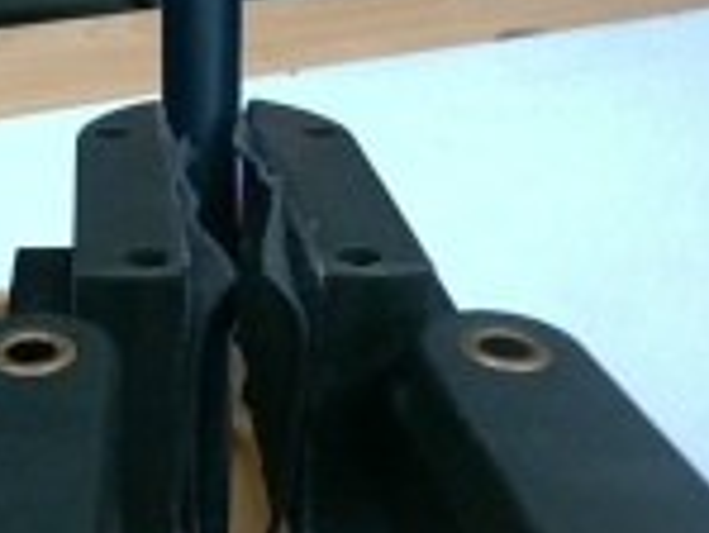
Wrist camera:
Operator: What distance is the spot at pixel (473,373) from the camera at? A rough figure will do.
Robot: ~7 cm.
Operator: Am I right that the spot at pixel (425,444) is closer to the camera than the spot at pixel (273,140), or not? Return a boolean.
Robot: True
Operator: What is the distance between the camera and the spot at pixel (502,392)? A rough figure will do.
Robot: ~7 cm.
